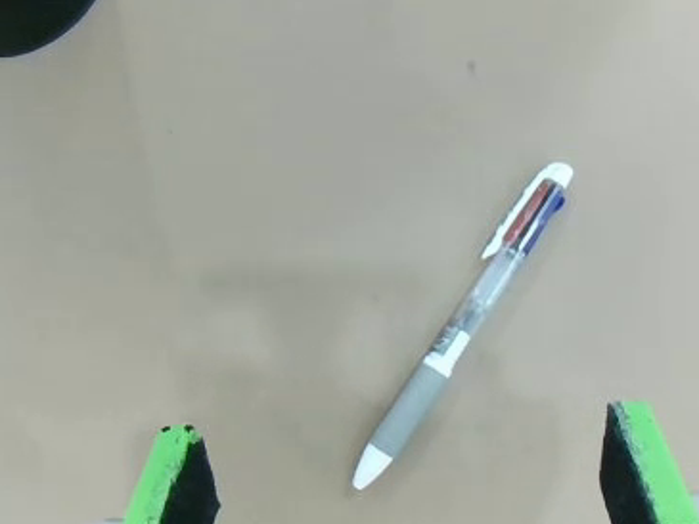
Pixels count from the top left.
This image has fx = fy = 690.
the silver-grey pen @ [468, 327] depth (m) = 0.241
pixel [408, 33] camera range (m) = 0.259
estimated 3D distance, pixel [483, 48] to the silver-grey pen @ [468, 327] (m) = 0.109
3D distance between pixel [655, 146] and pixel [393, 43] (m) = 0.114
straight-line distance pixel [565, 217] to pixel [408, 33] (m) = 0.093
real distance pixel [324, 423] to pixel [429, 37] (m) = 0.151
